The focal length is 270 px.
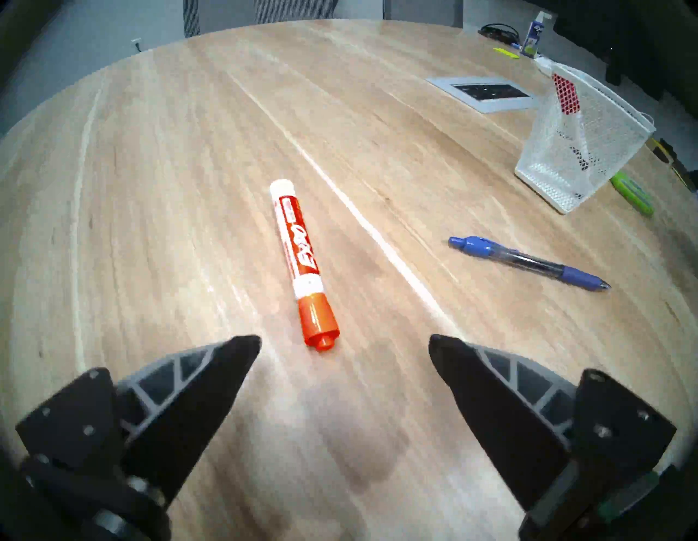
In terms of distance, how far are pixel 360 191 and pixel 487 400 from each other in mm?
173

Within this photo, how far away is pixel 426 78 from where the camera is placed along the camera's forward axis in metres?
0.386

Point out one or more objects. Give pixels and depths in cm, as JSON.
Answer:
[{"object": "orange-capped marker", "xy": [302, 261], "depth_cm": 14.8}]

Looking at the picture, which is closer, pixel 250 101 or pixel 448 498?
pixel 448 498

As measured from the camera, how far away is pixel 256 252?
0.168 meters

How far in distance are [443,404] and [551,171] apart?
228mm

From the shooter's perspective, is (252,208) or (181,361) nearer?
(181,361)

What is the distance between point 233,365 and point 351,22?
2.970 ft

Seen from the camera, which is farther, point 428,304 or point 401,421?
point 428,304

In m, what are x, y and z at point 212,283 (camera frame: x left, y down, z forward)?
(0.080, 0.009, 0.152)

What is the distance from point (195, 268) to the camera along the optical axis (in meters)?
0.157

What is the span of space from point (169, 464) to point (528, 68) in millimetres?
1013

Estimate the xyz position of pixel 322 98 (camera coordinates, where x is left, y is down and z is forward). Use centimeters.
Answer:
(3.0, -20.4, 30.2)

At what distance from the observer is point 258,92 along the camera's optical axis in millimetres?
303

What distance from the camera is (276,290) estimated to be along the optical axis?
0.155 m

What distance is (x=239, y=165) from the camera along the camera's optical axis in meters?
0.216

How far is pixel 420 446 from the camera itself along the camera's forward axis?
0.382ft

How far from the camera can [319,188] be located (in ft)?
0.686
